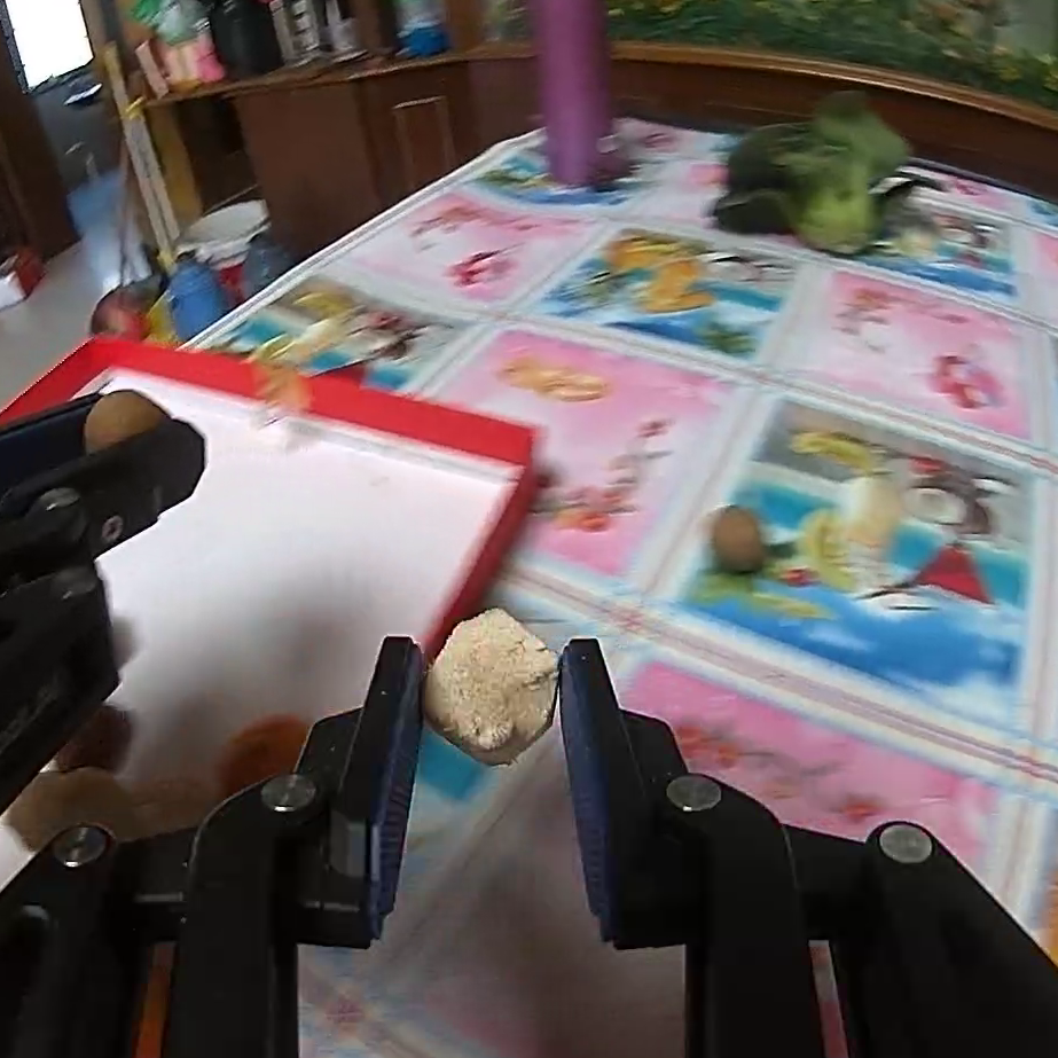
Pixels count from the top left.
1. Is the pale round chunk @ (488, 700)'s center x pixel coordinate greater than the small brown round fruit @ (119, 416)'s?
yes
2. To set a cup at the far right of the pair in the image, next to which object should it go, the pale round chunk or the small brown round fruit @ (119, 416)?
the pale round chunk
